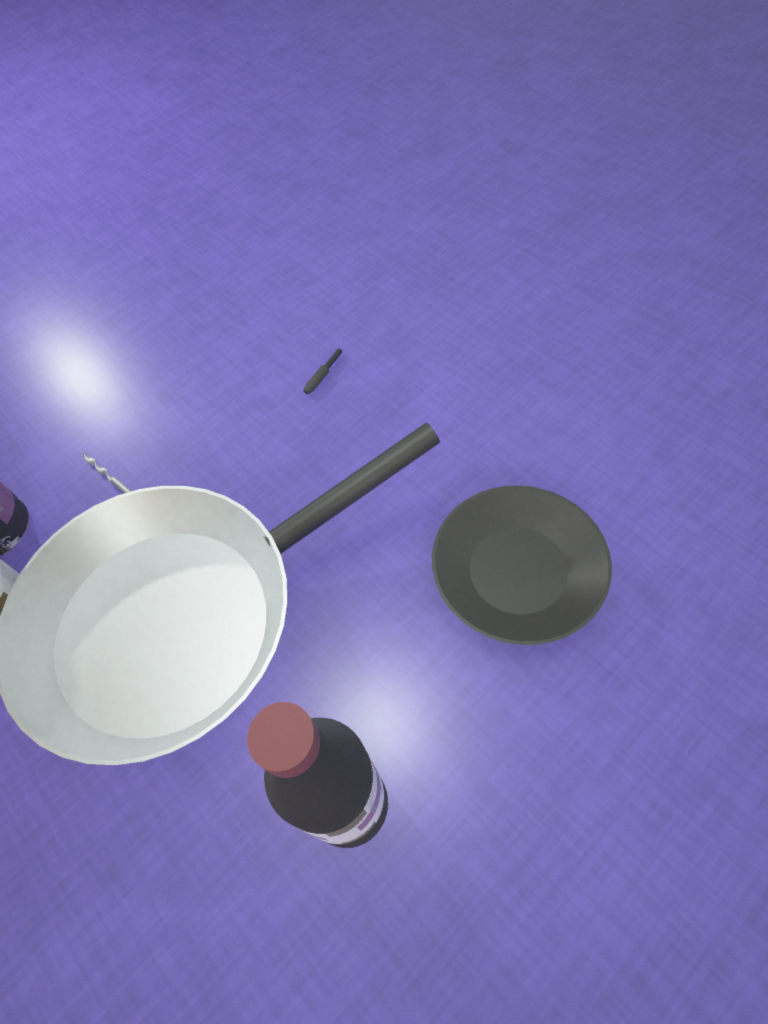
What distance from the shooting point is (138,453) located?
0.677m

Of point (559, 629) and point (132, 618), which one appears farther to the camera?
point (132, 618)

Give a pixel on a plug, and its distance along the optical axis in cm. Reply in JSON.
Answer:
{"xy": [321, 373], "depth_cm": 69.9}

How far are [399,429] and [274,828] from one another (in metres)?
0.376

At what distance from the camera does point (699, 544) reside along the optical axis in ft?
1.881

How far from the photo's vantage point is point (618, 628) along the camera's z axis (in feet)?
1.776

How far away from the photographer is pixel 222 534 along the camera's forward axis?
606 mm

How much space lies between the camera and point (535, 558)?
22.65 inches

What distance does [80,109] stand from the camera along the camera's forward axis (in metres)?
1.040

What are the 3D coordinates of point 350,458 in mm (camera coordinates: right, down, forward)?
(-33, -53, 652)

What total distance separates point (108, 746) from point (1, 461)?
0.349 m

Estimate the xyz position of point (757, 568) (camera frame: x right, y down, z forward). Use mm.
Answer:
(316, 48, 558)

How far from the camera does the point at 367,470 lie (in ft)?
1.856

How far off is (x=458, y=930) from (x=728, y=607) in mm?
325

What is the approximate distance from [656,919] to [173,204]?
37.18 inches

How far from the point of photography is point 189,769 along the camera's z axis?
1.683 ft

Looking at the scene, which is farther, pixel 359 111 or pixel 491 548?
pixel 359 111
